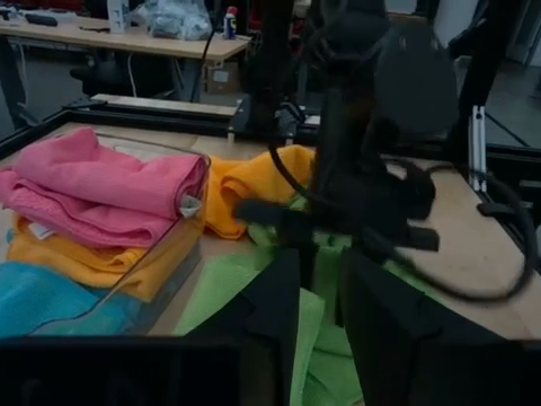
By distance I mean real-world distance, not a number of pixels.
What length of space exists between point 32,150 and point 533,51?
19.947ft

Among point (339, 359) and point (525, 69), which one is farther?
point (525, 69)

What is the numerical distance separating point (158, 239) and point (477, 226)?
16.50 inches

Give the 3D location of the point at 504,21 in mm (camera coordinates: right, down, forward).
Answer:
(366, -283, 546)

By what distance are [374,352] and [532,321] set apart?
0.36 metres

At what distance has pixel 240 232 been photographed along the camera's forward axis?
0.42m

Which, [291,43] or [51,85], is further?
[51,85]

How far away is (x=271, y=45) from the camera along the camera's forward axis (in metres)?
0.58

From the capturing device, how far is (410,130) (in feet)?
0.74

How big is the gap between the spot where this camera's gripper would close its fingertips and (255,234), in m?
0.31

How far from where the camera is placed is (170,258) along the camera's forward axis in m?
0.32

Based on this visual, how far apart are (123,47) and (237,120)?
1440 millimetres

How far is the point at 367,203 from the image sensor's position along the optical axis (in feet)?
0.85

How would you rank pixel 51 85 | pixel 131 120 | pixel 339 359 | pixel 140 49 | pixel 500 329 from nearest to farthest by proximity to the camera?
1. pixel 339 359
2. pixel 500 329
3. pixel 131 120
4. pixel 140 49
5. pixel 51 85

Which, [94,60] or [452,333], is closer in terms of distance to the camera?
[452,333]

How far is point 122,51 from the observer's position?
183.8 cm

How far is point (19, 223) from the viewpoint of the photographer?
318mm

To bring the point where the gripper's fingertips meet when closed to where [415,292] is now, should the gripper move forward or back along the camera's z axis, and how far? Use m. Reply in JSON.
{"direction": "back", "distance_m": 0.035}

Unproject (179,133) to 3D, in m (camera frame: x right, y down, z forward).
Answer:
(-0.167, -0.128, 0.688)

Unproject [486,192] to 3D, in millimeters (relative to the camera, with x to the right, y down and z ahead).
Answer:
(352, -18, 571)

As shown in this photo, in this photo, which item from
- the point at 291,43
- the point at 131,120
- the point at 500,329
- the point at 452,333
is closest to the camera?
the point at 452,333

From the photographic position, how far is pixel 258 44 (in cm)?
59.1

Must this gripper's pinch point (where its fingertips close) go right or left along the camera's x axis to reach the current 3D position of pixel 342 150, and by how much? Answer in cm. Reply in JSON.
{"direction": "right", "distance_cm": 4.1}

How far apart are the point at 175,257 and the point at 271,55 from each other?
394mm

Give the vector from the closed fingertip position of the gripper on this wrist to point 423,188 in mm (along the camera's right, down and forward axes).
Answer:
(93, -30, 148)

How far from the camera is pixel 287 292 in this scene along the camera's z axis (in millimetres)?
76

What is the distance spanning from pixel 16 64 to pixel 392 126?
2763 millimetres
